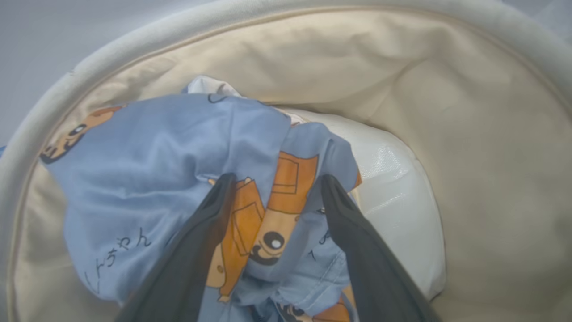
What's the depth of the surface at <242, 242> in this frame, in inches?
3.8 inches
Where along the depth axis is the surface at <133, 85>, counting from the camera, in inches?
5.7 inches
How far into the scene is the surface at <222, 57>, counting from the camera, in inches?
5.7 inches
